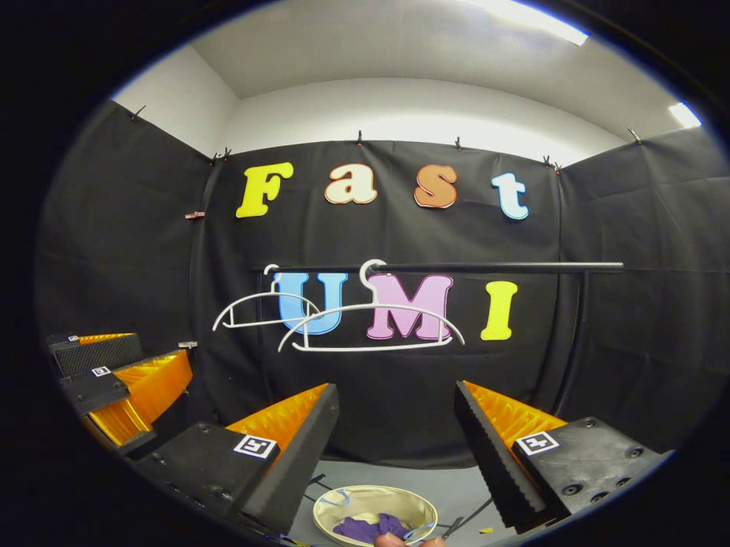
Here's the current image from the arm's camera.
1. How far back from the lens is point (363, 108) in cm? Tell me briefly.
Approximately 131.1 cm.
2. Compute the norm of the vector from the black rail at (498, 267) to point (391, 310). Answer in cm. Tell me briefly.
Close to 66.0 cm.
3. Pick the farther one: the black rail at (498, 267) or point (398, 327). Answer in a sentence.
It would be point (398, 327).
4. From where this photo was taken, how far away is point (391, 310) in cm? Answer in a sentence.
It's 93.6 cm away.
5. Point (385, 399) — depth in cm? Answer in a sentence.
Point (385, 399) sits about 90.3 cm away.
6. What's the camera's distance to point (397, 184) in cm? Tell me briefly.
Depth: 102.9 cm.
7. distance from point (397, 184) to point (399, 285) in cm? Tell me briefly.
About 51.5 cm, straight-line.
